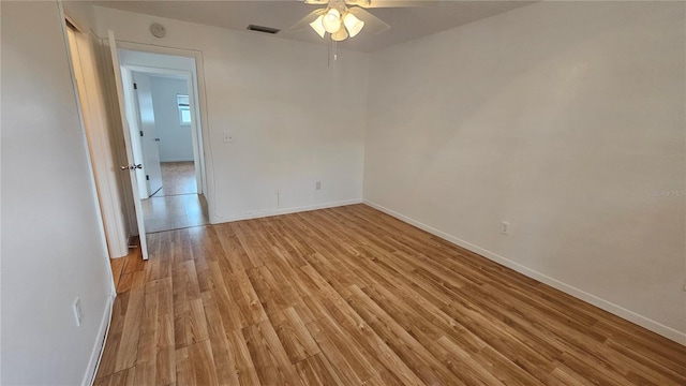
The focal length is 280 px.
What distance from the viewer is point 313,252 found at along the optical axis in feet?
9.62

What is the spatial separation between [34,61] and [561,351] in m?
3.19

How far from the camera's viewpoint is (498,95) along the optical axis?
2.66m

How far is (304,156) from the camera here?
4105mm

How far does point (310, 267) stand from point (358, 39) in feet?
9.08

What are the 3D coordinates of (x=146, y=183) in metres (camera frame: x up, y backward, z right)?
(0.15, -4.79, -3.33)

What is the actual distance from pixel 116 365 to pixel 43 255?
0.80m

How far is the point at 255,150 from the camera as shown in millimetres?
3711

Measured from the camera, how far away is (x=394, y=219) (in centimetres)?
403

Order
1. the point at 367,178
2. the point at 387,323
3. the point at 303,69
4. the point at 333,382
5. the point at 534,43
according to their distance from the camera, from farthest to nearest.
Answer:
the point at 367,178 → the point at 303,69 → the point at 534,43 → the point at 387,323 → the point at 333,382

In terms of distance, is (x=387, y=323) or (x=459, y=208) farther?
(x=459, y=208)

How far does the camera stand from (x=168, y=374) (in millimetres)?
1508

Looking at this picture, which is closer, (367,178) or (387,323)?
(387,323)

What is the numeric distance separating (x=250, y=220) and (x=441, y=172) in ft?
8.29

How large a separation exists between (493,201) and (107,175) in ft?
12.0

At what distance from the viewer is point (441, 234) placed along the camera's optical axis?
3398 millimetres

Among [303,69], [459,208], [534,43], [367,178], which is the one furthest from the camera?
[367,178]

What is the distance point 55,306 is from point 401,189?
136 inches

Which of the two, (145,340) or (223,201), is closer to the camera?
(145,340)

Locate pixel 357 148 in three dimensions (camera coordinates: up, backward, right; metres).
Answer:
(0.72, -4.55, 0.23)

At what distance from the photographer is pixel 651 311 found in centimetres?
194

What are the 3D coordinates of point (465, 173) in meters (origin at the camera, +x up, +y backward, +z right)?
(0.21, -3.05, 1.32)

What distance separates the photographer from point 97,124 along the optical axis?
2492 millimetres
